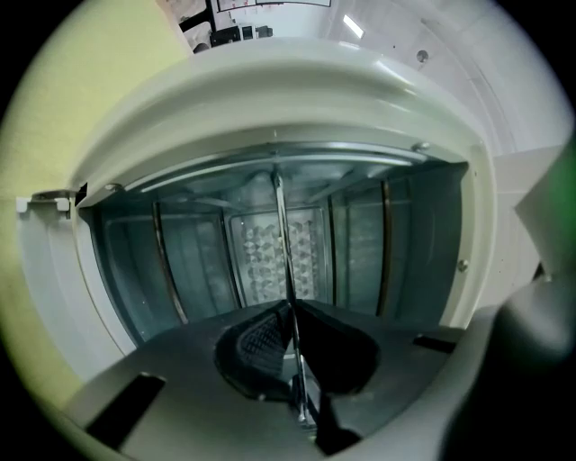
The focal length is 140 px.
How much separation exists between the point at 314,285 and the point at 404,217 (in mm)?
254

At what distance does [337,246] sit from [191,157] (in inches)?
9.16

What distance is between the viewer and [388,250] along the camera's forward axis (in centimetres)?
9.8

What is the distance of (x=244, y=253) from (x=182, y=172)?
246 mm

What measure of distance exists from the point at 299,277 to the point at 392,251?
8.95 inches

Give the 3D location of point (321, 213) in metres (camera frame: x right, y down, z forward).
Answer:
(0.067, -0.039, 0.279)

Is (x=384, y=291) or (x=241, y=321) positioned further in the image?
(x=384, y=291)

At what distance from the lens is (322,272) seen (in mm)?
295

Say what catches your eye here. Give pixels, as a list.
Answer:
- wire rack (281, 226)

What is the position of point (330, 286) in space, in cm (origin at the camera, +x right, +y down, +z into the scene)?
(8.5, 11.3, 26.8)

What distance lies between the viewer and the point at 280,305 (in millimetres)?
87

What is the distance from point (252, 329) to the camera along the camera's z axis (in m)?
0.061

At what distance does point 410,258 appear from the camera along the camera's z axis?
83mm

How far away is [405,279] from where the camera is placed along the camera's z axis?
0.288 ft

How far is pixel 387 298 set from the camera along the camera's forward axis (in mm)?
102

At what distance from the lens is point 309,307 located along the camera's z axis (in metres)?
0.084

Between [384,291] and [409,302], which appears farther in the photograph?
[384,291]

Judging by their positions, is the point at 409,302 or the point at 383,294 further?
the point at 383,294
